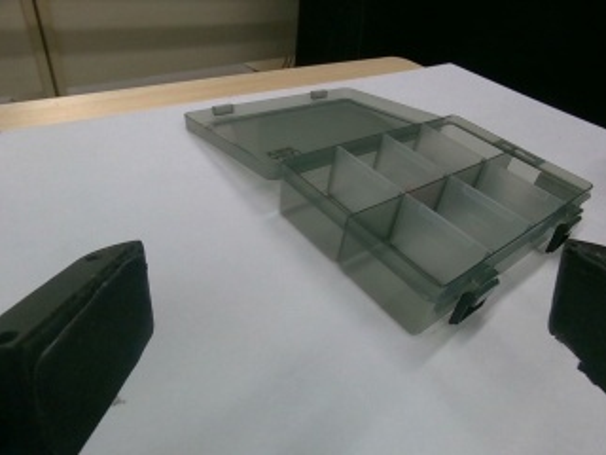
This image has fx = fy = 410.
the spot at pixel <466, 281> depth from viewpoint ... 20.7 centimeters
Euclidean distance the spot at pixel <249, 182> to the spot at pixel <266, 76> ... 29.4 centimeters
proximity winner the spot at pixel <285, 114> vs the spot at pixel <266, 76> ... the spot at pixel <285, 114>
